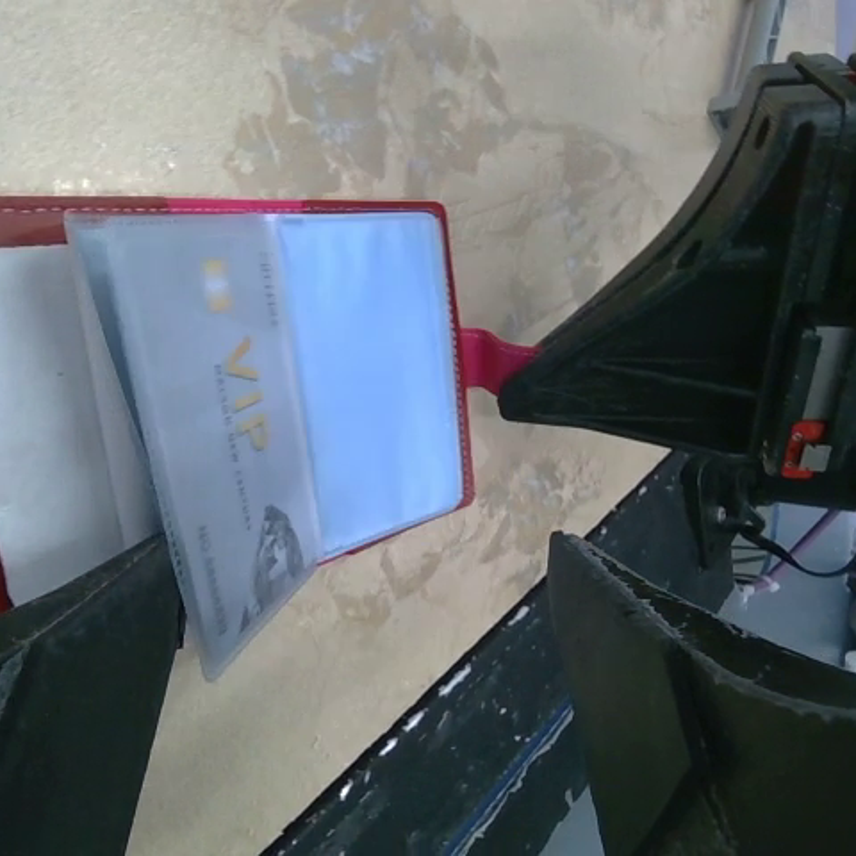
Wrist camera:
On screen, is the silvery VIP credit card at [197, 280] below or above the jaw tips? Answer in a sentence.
In the shot, the silvery VIP credit card at [197, 280] is above the jaw tips.
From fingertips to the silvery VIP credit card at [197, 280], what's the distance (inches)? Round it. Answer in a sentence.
I'd put it at 3 inches.
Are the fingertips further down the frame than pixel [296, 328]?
Yes.
